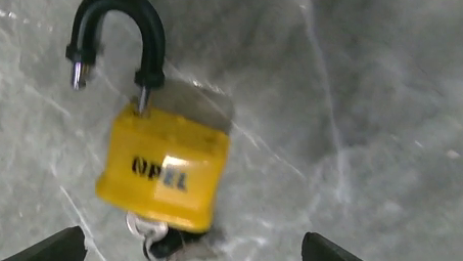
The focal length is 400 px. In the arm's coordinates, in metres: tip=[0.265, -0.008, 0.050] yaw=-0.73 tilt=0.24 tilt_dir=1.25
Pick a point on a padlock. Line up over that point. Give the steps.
Padlock: at (165, 164)
Going straight down, the gripper lands at: (196, 221)
Offset right in the picture ≈ -0.011 m
Offset up in the picture ≈ 0.023 m
Picture right, in the arm's axes = (cos(yaw), sin(yaw)) = (cos(-0.73), sin(-0.73)) = (0.745, -0.667)
Picture up, in the arm's axes = (-sin(yaw), cos(yaw)) = (0.667, 0.745)
Move = offset right × picture right + offset up × picture up = -0.011 × (0.745, -0.667) + 0.023 × (0.667, 0.745) = (0.007, 0.024) m
New position = tip + move = (0.265, -0.008) + (0.007, 0.024) = (0.272, 0.016) m
Length of the move = √(0.007² + 0.024²) = 0.025 m
Already lined up (within 0.02 m)? 0.025 ≥ 0.02, so no
